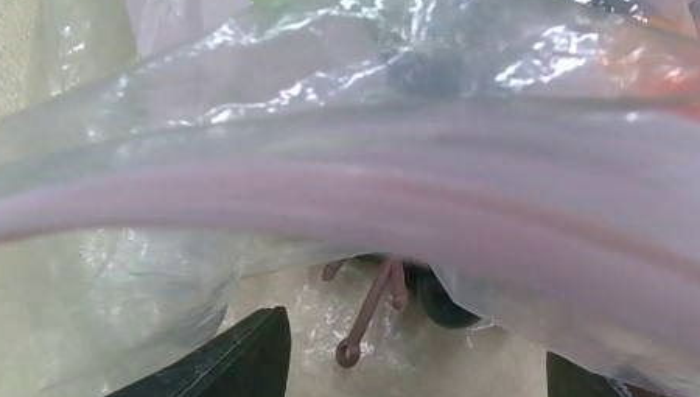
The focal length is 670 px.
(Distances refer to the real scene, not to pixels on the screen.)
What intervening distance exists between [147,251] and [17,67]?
69mm

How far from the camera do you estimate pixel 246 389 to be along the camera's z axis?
121 mm

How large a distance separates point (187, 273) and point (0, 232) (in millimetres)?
47

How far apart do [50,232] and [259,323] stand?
2.74 inches

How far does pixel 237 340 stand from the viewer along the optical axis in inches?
4.99

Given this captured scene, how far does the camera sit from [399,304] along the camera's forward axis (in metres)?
0.174

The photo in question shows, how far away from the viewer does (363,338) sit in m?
0.180

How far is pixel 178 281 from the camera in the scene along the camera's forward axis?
174 mm

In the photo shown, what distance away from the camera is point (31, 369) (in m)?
0.174

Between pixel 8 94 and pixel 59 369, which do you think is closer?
pixel 59 369

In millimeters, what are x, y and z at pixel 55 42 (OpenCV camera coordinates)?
(-82, -44, 204)

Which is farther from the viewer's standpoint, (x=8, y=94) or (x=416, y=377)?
(x=8, y=94)

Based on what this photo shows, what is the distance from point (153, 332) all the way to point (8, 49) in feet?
0.303

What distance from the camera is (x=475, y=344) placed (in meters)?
0.181

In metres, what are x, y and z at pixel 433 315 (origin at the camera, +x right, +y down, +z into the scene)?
(0.022, 0.031, 0.175)

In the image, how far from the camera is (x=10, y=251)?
0.597 feet

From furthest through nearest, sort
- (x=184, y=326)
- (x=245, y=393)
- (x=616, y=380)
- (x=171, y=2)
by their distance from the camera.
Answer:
(x=184, y=326), (x=171, y=2), (x=245, y=393), (x=616, y=380)

